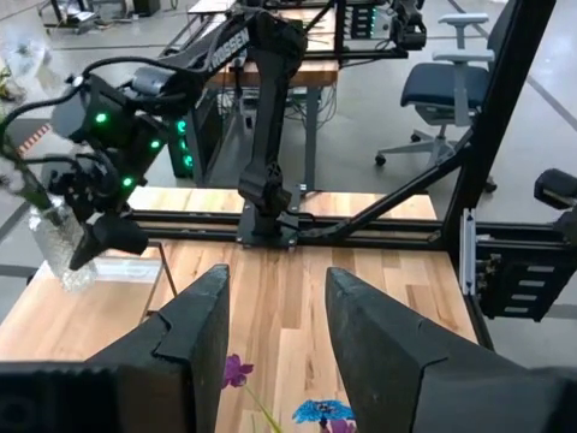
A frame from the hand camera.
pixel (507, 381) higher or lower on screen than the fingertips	lower
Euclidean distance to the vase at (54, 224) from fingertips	0.441 m
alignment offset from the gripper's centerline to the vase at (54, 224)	left by 0.248 m / down by 0.112 m
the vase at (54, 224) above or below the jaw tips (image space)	above
